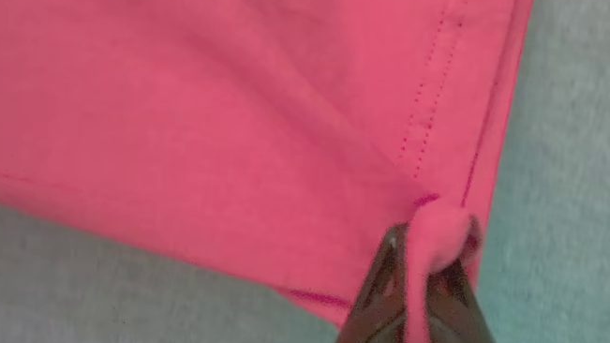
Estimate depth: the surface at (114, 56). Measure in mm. 180 mm.
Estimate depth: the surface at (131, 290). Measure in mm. 157 mm.
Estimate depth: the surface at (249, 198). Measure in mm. 157 mm.
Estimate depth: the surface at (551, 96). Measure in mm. 138 mm.
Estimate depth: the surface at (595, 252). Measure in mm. 126 mm.
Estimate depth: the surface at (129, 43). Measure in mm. 178 mm.
